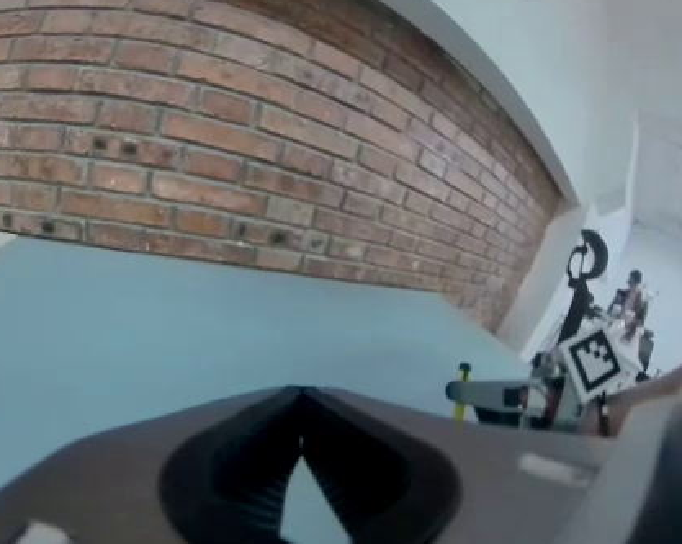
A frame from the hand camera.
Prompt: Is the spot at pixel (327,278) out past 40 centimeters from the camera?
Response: Yes

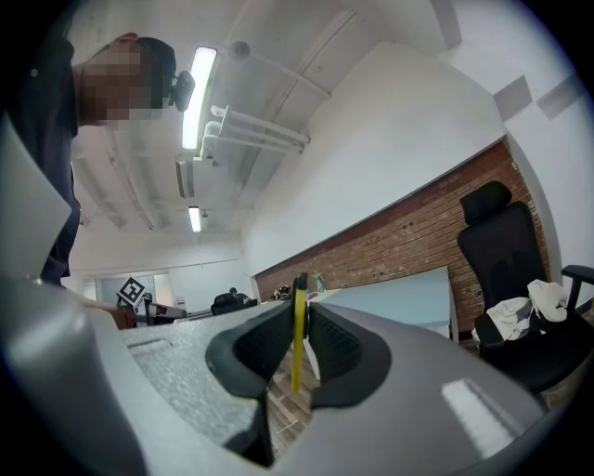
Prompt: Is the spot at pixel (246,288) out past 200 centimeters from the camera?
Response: Yes

